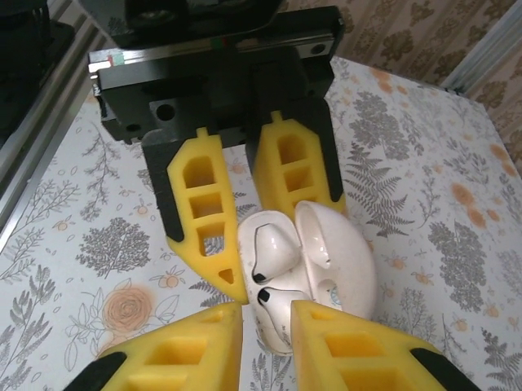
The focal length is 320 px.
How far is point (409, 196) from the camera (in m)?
0.452
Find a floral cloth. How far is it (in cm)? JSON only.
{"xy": [93, 278], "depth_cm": 27.8}
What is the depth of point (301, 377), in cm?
7.6
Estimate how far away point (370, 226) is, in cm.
40.2
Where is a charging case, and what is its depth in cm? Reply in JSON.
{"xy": [332, 273], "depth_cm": 9.4}
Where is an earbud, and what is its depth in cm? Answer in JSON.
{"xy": [278, 254], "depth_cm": 9.9}
